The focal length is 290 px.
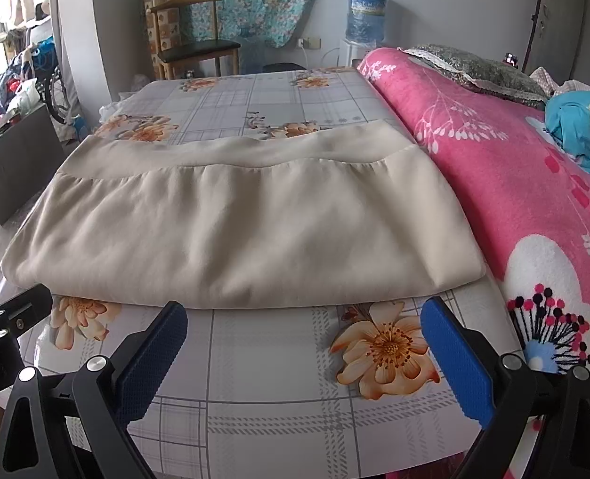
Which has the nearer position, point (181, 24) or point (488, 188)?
point (488, 188)

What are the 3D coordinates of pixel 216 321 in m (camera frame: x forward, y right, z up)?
(0.219, -0.063, -0.066)

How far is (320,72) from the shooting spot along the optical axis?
63.6 cm

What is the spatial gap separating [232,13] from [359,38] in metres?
0.88

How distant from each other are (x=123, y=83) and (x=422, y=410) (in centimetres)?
204.1

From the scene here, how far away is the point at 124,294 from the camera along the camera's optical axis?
21.0cm

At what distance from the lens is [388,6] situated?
1.43 m

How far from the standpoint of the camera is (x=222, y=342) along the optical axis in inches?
8.21

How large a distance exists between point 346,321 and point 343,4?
2.05 meters

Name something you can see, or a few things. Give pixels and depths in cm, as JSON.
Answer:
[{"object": "pink blanket", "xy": [516, 204], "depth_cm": 26.2}]

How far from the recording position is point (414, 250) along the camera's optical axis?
0.24m

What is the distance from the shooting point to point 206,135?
0.42 meters

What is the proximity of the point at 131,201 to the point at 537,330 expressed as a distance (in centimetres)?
41.1

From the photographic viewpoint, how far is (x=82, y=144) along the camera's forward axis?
32.9 centimetres

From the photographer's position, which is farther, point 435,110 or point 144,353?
point 435,110

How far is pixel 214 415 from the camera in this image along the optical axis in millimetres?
170

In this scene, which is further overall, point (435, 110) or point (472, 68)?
point (472, 68)

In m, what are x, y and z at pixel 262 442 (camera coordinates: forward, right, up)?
(0.159, -0.022, -0.136)
